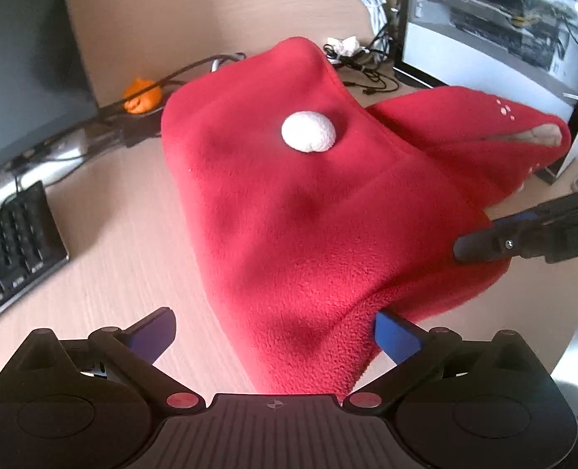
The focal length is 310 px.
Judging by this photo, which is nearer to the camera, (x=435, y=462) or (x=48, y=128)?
(x=435, y=462)

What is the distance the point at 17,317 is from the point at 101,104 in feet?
1.021

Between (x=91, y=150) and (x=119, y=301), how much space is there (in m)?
0.250

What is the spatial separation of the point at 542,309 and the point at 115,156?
528 millimetres

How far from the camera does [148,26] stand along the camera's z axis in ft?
1.094

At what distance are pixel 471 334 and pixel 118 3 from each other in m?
0.539

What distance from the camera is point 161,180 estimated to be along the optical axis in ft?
1.104

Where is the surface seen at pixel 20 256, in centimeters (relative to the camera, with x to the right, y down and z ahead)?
(-26.3, 2.0, 22.8)

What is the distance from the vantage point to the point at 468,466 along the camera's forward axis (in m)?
0.038

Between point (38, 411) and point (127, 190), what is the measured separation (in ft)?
1.065

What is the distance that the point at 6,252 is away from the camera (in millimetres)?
226

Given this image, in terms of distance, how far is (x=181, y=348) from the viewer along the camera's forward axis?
8.53 inches

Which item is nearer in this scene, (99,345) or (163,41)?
(99,345)

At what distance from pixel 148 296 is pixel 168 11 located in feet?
1.234

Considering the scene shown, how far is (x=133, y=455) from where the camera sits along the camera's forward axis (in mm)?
41

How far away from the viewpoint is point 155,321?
114 mm

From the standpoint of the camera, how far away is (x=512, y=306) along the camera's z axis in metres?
0.228

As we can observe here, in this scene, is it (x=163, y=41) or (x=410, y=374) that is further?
(x=163, y=41)

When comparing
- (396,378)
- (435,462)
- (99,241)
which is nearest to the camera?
(435,462)

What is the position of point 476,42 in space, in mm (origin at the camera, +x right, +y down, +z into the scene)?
(300, -304, 365)

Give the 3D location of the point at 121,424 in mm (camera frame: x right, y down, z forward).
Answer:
(-33, 38, 48)

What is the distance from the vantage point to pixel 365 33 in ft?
1.625

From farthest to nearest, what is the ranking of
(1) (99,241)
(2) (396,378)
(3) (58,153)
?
(3) (58,153)
(1) (99,241)
(2) (396,378)
